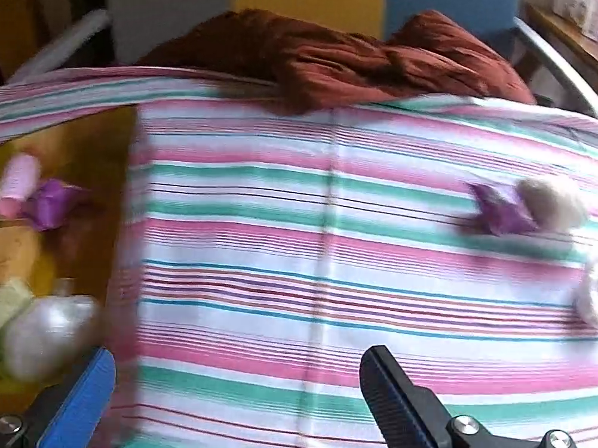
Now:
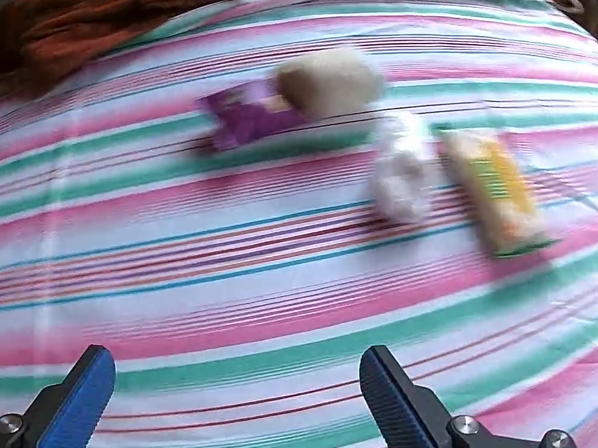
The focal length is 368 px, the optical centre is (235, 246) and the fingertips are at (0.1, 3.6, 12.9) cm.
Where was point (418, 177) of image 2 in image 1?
out of view
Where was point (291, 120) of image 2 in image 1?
[530, 226]
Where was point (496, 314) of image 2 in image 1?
out of view
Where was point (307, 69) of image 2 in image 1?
[549, 190]
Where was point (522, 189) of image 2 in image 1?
out of view
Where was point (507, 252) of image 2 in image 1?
out of view
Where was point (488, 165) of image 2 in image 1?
out of view
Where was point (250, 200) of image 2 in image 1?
[499, 282]
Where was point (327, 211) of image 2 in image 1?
[548, 306]
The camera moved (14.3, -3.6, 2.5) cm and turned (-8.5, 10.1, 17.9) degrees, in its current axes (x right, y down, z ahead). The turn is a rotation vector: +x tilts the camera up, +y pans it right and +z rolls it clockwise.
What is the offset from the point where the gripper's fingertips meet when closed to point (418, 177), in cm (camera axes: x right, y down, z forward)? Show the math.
Match in image 1: out of view, so can't triangulate
Depth: about 19.2 cm
Right of the camera: about 10.7 cm
Down from the camera: about -4.0 cm
Offset = (right, down, depth) - fingertips = (10.7, -4.0, 19.2) - (0.1, 3.6, 12.9) = (10.6, -7.6, 6.3) cm
Between the fingers? no
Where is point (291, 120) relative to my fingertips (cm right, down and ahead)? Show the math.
Match in image 1: (530, 226)
Lens distortion: too large to triangulate
Depth: about 23.8 cm
Right of the camera: about 3.8 cm
Down from the camera: about -8.6 cm
Offset = (right, down, depth) - fingertips = (3.8, -8.6, 23.8) - (0.1, 3.6, 12.9) = (3.7, -12.2, 10.9) cm
Between the fingers? no
